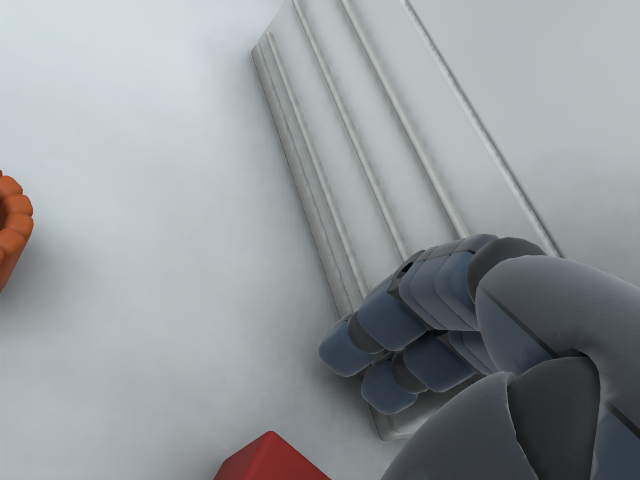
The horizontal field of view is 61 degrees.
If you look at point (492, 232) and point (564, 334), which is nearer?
point (564, 334)

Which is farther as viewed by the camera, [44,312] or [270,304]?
[270,304]

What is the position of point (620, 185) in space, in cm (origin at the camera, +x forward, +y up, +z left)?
(14.6, 1.5, -8.0)

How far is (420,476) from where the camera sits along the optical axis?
0.07 metres

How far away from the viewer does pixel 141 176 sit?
20.3 centimetres

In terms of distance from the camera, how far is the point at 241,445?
164 millimetres

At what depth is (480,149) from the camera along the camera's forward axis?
182 mm

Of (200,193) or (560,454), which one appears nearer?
(560,454)

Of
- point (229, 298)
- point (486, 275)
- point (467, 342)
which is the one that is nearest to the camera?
point (486, 275)

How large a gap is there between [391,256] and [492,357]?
11.0 cm

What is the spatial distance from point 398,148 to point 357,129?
27 millimetres

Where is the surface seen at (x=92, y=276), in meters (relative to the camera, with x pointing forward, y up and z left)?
(0.166, -0.011, 0.069)

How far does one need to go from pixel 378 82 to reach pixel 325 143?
37 mm

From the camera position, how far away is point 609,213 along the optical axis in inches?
5.81

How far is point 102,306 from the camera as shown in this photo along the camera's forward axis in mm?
163

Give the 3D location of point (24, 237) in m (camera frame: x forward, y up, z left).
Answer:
(0.131, 0.001, 0.071)

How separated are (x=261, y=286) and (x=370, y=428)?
66 millimetres

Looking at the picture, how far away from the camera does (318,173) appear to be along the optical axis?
24.0cm

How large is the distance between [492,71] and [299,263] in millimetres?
104

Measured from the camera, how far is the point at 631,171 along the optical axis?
145mm

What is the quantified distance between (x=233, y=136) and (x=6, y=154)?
10.2 cm

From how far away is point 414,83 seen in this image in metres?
0.21

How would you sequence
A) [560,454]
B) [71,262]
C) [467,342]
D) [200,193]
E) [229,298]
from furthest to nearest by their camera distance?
[200,193]
[229,298]
[71,262]
[467,342]
[560,454]
